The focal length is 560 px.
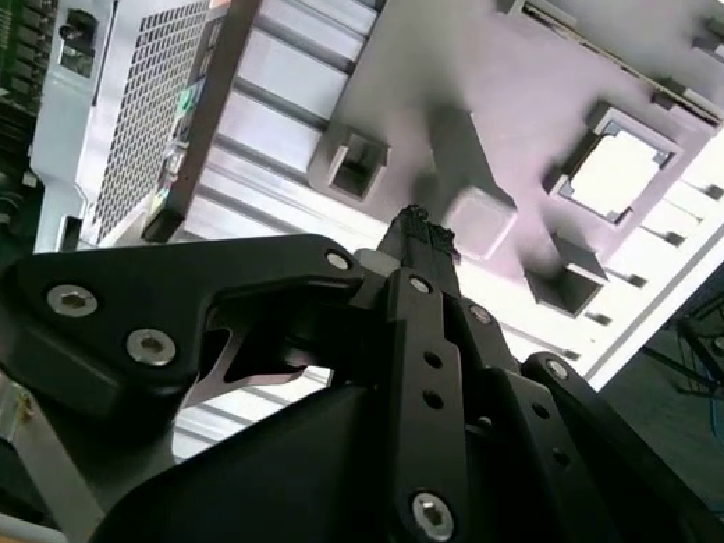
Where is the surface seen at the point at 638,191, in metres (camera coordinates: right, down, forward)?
(0.176, -0.051, 0.347)

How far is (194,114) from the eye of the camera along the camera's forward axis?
341 millimetres

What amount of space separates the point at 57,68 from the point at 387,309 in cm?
14.7

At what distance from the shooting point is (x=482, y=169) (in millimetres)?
251

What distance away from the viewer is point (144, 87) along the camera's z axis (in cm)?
23.3

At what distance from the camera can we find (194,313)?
0.083m

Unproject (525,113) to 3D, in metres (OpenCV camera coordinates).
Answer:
(0.102, -0.098, 0.342)

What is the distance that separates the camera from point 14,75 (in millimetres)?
332

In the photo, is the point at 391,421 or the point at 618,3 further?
the point at 618,3

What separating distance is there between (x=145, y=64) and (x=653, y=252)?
0.350 metres

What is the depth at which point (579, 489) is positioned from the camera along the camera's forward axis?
77mm

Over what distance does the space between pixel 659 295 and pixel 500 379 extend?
0.371m

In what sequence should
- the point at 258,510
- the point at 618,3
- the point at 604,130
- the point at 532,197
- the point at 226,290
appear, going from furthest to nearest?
1. the point at 532,197
2. the point at 604,130
3. the point at 618,3
4. the point at 226,290
5. the point at 258,510

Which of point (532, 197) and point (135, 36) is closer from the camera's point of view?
point (135, 36)

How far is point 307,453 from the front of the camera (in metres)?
0.072

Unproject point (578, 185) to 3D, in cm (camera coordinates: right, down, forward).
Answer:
(13.7, -5.4, 34.9)

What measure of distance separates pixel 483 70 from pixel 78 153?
0.233 m

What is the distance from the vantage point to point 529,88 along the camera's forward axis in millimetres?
334

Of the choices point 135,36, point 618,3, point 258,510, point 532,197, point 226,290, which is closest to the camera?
point 258,510

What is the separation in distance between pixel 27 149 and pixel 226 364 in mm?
327

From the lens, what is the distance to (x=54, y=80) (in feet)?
0.602

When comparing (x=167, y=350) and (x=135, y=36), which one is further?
(x=135, y=36)
